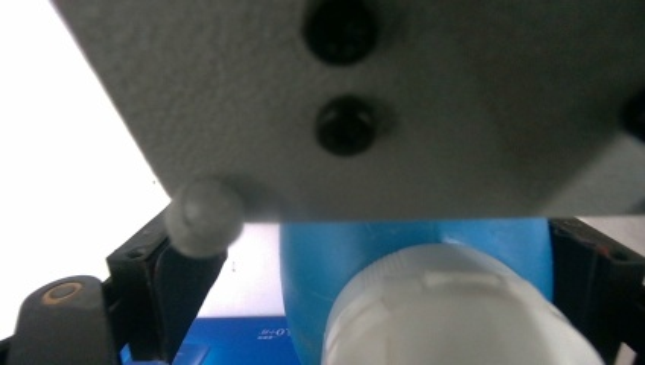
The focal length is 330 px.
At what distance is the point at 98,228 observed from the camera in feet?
1.071

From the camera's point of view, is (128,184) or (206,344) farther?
(128,184)

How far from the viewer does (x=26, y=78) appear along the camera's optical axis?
304mm

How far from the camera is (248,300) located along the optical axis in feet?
1.102

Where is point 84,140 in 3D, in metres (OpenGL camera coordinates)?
(-0.227, 0.040, -0.312)

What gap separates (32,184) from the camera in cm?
32.0

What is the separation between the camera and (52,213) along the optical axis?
325 mm

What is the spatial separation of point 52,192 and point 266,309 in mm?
241

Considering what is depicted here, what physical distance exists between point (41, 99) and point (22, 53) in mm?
42

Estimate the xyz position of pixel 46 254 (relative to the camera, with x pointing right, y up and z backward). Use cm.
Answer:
(-28.1, -7.3, -33.2)

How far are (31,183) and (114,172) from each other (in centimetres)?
8.5

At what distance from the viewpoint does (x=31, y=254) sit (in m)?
0.333

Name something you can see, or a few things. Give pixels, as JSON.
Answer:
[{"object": "white cap", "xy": [448, 312]}]

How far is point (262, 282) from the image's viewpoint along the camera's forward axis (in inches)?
13.08

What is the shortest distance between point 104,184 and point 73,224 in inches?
2.12

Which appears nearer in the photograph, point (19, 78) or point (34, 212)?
point (19, 78)

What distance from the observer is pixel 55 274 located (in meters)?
0.336
